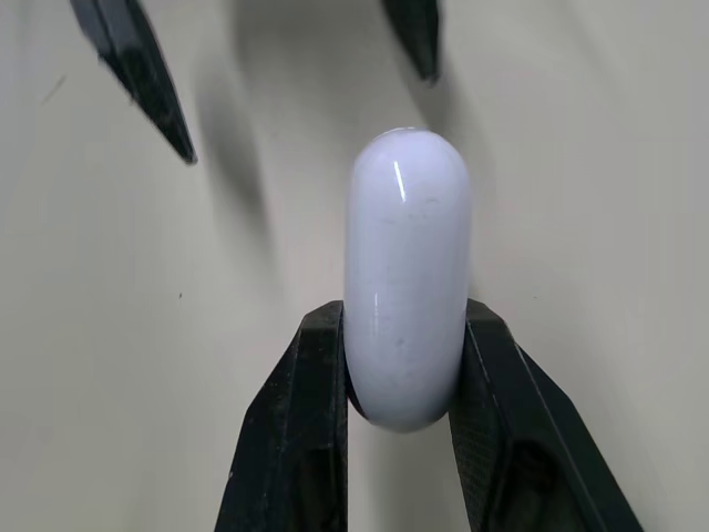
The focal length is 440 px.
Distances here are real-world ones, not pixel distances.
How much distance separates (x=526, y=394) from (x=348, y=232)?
0.037m

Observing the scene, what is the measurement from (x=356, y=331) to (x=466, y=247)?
23 millimetres

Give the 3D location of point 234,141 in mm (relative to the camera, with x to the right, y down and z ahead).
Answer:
(-48, -50, 170)

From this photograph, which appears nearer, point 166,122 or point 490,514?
point 490,514

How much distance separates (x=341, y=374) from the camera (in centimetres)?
6.9

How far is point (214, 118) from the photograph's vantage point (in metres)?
0.173

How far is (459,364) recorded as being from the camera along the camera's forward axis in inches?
2.86

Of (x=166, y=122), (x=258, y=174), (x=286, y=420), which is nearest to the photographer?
(x=286, y=420)

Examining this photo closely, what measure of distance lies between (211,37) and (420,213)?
16.4 cm

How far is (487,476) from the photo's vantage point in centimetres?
6.3

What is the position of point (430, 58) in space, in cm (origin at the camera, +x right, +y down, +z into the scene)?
(2.2, -6.3, 12.9)

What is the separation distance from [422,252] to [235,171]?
120 millimetres

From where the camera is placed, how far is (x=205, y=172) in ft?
0.549

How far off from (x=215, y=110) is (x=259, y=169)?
0.034 m

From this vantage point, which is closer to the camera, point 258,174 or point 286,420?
point 286,420

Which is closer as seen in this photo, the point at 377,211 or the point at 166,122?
the point at 377,211

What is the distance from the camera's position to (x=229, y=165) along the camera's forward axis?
167 millimetres

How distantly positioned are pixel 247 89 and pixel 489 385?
15.7 centimetres

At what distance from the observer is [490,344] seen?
7.0cm

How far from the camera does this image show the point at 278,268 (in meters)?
0.152

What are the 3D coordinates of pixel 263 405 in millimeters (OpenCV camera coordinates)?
(-14, 20, 64)

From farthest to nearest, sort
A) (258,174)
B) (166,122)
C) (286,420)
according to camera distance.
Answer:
(258,174) → (166,122) → (286,420)

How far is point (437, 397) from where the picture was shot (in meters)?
0.070
